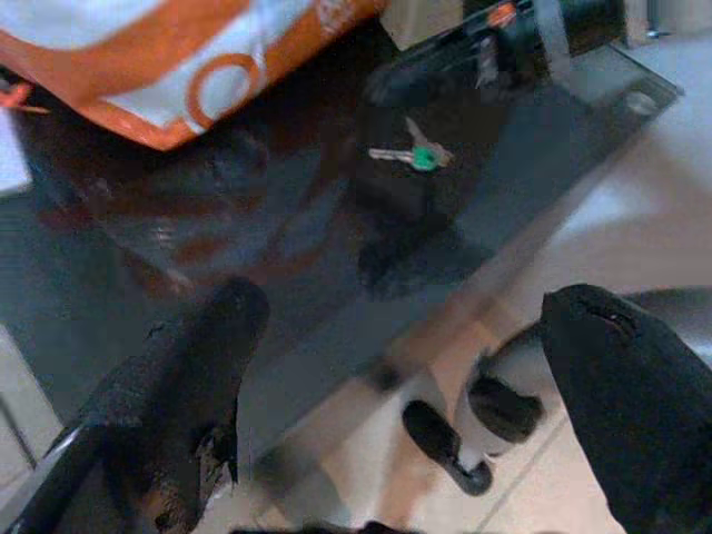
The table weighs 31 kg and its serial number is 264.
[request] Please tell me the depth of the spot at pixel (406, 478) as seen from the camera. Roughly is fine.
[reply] 772 millimeters
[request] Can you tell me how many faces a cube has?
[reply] Six faces
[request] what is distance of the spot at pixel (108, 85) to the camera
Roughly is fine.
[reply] 267 millimeters
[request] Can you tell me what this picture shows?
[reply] My two black gripper fingers are above a dark, glossy tabletop with some belongings on it, and a pale tiled floor is visible below.
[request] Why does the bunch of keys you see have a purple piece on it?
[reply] The piece on the keys is green, not purple.
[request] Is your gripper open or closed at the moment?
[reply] My gripper is open.
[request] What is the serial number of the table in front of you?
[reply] 264
